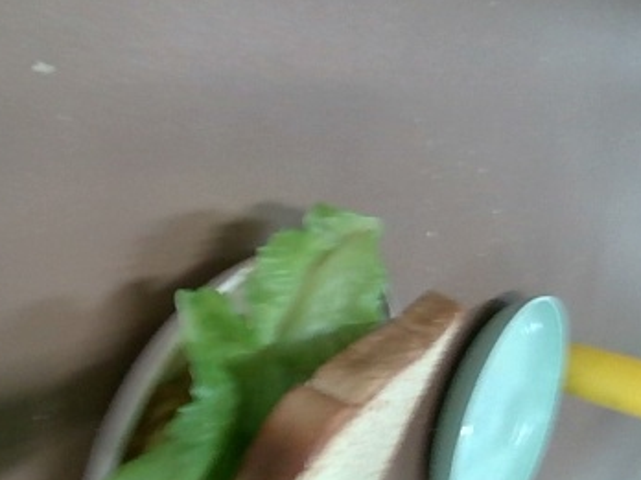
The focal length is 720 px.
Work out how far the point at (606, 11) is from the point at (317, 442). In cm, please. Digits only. 52.6
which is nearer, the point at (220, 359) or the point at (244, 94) point at (220, 359)
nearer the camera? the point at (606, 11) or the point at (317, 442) point at (317, 442)
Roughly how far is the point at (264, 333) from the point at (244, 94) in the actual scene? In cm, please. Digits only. 9.5
